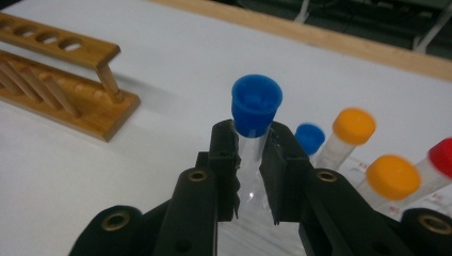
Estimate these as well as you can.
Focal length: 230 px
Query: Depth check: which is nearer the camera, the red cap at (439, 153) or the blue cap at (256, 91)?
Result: The blue cap.
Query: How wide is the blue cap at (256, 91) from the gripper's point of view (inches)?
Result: 0.5 inches.
